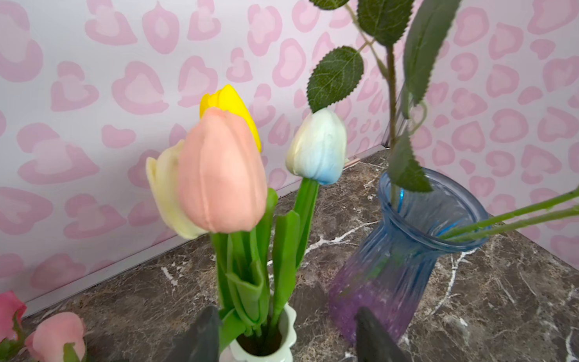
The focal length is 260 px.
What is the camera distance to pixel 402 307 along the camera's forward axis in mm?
305

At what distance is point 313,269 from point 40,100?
0.40 m

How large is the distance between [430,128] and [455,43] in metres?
0.20

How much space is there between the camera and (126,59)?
290 mm

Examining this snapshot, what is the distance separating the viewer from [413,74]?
127 mm

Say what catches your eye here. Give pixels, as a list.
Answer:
- yellow tulip [229, 101]

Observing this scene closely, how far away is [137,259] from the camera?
1.379ft

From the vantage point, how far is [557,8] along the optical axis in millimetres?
467

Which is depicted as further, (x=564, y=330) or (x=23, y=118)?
(x=564, y=330)

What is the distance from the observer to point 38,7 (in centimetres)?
22.8

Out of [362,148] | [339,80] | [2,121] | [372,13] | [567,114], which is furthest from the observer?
[362,148]

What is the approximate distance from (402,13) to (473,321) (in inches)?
18.09

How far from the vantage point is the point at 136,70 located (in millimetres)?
301

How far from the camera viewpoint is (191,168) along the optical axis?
0.318 feet

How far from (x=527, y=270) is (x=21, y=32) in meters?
0.78

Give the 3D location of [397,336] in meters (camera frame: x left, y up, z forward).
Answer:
(-0.137, -0.184, 0.342)

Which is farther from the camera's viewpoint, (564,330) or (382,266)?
(564,330)

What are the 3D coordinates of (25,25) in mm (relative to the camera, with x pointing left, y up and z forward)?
(238, 132, 229)
